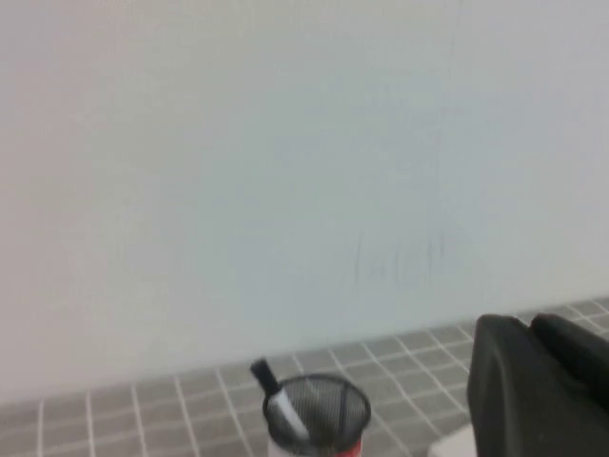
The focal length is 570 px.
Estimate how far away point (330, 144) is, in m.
0.636
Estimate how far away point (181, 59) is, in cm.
54.6
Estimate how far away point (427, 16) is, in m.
0.610
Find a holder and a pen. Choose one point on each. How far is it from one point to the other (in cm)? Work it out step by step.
Holder: at (322, 410), depth ≈ 50.8 cm
Pen: at (266, 377), depth ≈ 49.6 cm
Offset across the image ≈ 5.8 cm
Depth offset = 50.8 - 49.6 = 1.2 cm
Total distance = √(offset across the image² + depth offset²) = √(5.8² + 1.2²) = 5.9 cm
